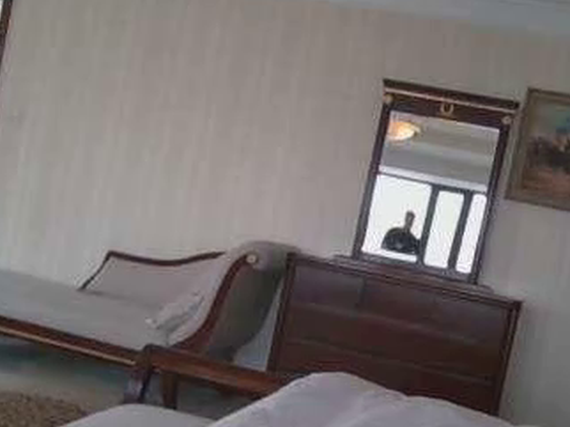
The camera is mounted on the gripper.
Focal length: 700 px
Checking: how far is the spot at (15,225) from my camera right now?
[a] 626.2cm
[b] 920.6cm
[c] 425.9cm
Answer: [c]
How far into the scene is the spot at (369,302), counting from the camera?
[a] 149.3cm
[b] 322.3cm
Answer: [b]
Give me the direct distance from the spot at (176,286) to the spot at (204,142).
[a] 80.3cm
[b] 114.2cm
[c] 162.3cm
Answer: [a]
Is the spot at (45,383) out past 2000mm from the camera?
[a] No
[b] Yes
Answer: [b]
